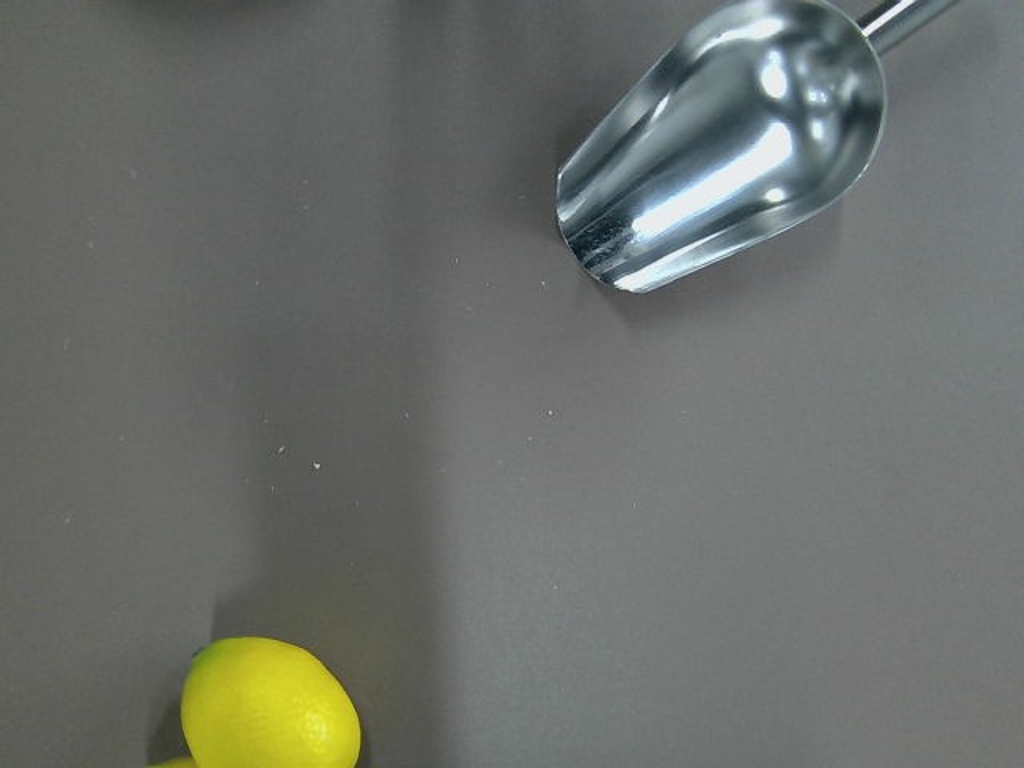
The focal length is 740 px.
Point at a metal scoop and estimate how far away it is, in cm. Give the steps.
Pixel: (720, 144)
Edges: (680, 41), (833, 200)
Apparent size = √((833 - 680)² + (200 - 41)²) = 221 px
Actual size ≈ 9.5 cm
Distance from the camera = focal length · actual size / apparent size = 740 · 9.5 / 221 = 31.8 cm
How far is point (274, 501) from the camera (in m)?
0.367
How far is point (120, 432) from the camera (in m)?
0.368
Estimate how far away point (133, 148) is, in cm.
36.1
